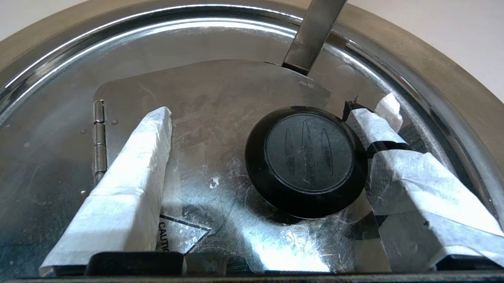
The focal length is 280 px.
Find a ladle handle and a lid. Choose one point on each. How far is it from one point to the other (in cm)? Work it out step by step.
Ladle handle: at (321, 17), depth ~ 13.5 cm
Lid: at (216, 82), depth ~ 14.4 cm
Difference across the image ~ 5.9 cm
Depth difference = 14.4 - 13.5 = 0.9 cm
Distance = sqrt(difference across the image**2 + depth difference**2) = sqrt(5.9**2 + 0.9**2) = 6.0 cm
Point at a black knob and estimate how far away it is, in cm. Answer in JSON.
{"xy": [308, 157], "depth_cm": 9.8}
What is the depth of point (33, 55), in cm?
14.8
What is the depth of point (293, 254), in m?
0.103
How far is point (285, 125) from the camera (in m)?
0.102
